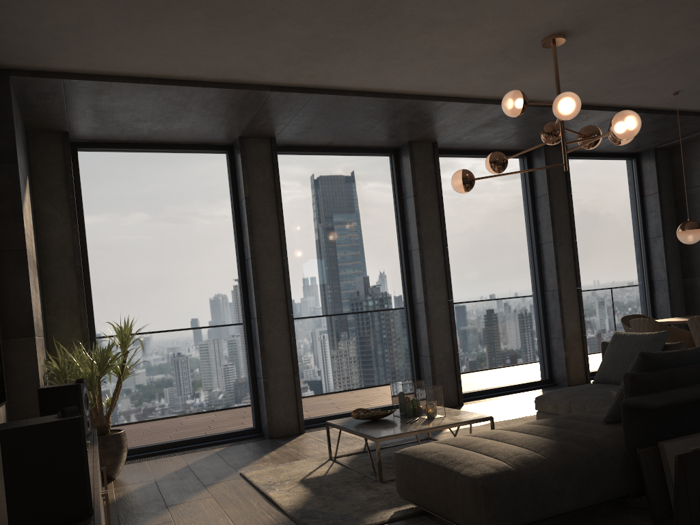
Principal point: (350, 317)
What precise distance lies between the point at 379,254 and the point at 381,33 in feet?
9.66

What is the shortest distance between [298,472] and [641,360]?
8.12 feet

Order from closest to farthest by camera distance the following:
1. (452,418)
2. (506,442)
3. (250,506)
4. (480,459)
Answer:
(480,459) → (506,442) → (250,506) → (452,418)

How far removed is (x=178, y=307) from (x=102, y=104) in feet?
6.50

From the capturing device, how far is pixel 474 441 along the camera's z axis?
3.23 meters

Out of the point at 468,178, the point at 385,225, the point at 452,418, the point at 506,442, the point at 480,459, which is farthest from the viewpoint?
the point at 385,225

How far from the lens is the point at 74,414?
201 centimetres

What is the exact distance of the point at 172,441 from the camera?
588 centimetres

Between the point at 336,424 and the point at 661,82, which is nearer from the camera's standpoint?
the point at 336,424

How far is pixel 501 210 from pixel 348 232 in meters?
2.11

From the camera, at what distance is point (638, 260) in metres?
8.44

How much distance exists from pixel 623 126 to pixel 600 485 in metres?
2.31

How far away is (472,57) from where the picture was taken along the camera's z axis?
4754 millimetres

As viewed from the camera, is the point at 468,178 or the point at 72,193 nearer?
the point at 468,178

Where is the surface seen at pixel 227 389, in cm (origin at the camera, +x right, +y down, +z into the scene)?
(-124, 72, 612)

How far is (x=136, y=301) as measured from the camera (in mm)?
5813

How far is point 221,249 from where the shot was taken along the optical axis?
6156mm

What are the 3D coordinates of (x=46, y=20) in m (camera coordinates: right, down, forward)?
(-1.81, -1.77, 3.60)

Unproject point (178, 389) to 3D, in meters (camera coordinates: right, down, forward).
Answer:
(-1.69, 0.70, 5.93)

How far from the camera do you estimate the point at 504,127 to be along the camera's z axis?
21.5 ft

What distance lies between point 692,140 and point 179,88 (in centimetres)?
678

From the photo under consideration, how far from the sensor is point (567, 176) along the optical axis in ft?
25.0
